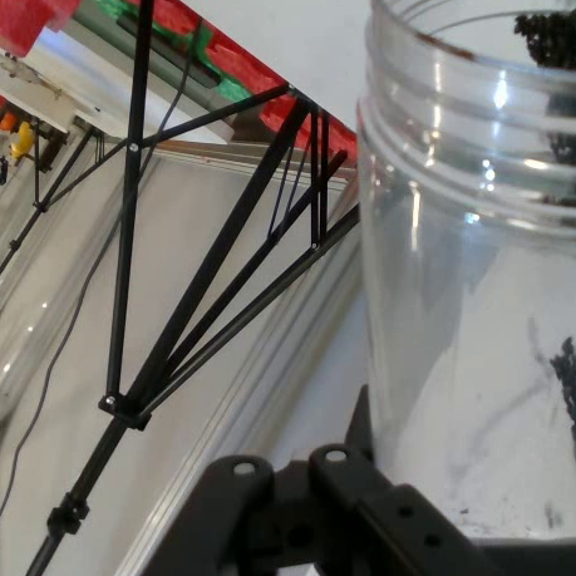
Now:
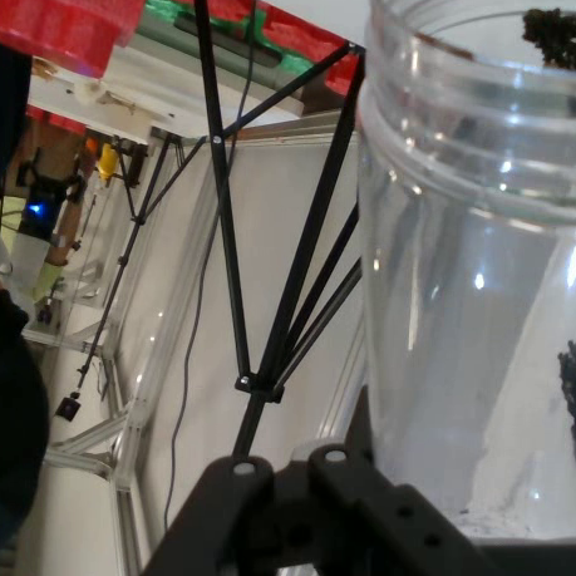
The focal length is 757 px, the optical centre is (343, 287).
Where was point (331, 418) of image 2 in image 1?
[197, 452]
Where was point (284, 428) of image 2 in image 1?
[144, 457]
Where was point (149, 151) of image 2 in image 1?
[69, 139]
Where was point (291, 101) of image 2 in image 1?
[222, 125]
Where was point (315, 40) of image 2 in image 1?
[257, 72]
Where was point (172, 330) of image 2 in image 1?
[52, 327]
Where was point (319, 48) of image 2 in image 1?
[259, 81]
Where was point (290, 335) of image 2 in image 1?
[170, 360]
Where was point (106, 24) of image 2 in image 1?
[39, 4]
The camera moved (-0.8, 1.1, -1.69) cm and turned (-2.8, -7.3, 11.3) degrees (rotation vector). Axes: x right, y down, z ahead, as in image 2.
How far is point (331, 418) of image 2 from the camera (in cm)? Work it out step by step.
In image 1: (197, 452)
Lens distortion: small
Without the rotation = (197, 452) rotated by (2.8, 7.3, -11.3) degrees = (326, 427)
Shift in y = 427 − 418 = 9 px, too small to triangulate
Depth by eye ≈ 121.3 cm
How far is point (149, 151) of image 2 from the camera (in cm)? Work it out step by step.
In image 1: (69, 139)
Lens distortion: small
Without the rotation = (69, 139) rotated by (2.8, 7.3, -11.3) degrees = (145, 153)
Shift in x = 145 − 149 = -4 px, too small to triangulate
Depth by eye ≈ 375.3 cm
